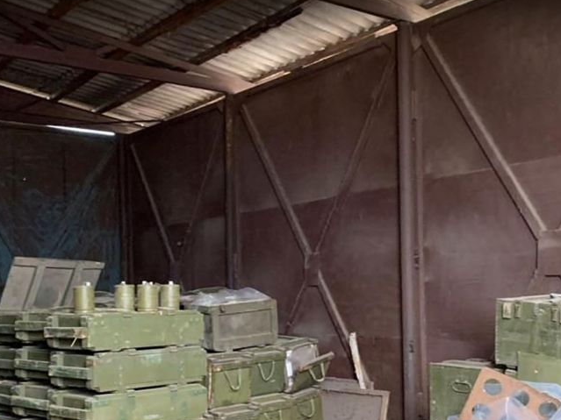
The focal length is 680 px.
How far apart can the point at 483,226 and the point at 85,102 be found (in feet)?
25.7

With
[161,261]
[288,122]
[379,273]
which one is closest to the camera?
[379,273]

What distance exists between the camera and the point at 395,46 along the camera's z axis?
281 inches

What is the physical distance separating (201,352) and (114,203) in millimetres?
7484

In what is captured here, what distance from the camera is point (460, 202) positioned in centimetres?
643

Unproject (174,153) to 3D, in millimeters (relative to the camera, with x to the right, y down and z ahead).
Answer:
(-1678, -881, 10904)

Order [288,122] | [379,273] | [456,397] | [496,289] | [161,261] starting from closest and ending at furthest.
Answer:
[456,397] < [496,289] < [379,273] < [288,122] < [161,261]

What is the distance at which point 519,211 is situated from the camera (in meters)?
5.89

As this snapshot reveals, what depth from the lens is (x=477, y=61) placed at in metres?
6.33

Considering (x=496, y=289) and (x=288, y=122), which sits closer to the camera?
(x=496, y=289)

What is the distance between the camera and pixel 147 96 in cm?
1111

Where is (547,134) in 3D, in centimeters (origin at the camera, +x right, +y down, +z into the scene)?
(225, -63, 572)

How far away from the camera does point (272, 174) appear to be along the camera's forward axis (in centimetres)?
874

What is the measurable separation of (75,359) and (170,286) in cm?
90

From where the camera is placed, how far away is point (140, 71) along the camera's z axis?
8527 millimetres

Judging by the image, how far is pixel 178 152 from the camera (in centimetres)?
1080

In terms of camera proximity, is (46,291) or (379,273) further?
(46,291)

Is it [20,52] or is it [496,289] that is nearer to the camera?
[496,289]

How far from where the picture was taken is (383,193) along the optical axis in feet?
23.8

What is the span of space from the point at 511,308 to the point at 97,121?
8793 millimetres

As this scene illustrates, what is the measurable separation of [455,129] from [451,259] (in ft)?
4.10

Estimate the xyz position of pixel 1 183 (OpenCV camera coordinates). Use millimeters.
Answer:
(-4487, -414, 11127)

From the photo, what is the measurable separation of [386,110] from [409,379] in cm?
281
